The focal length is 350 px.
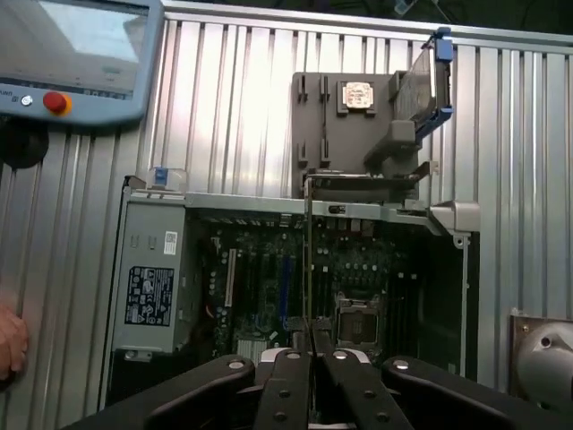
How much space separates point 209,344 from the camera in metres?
0.493

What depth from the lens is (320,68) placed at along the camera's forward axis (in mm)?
602

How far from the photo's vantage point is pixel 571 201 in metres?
0.596

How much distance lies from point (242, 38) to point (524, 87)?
19.77 inches

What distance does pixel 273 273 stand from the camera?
1.788 feet

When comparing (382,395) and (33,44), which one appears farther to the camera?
(33,44)

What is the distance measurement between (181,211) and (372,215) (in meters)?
0.219

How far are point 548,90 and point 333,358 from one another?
2.401 ft

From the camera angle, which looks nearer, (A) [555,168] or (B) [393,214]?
(B) [393,214]

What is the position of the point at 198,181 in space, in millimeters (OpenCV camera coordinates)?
(-142, -62, 573)

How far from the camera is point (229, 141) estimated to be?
0.582 meters

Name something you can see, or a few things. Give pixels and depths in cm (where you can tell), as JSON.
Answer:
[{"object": "ram", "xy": [309, 260]}, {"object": "open computer case", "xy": [269, 205], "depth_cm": 40.3}]

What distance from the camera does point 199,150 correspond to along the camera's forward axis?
0.579m

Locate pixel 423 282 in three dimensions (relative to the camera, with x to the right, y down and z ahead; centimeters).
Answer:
(21.1, 9.7, 53.7)

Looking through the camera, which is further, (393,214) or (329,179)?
(329,179)

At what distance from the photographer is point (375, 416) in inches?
2.97

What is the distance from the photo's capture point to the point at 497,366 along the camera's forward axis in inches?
22.04

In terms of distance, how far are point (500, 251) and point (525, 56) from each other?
352 millimetres
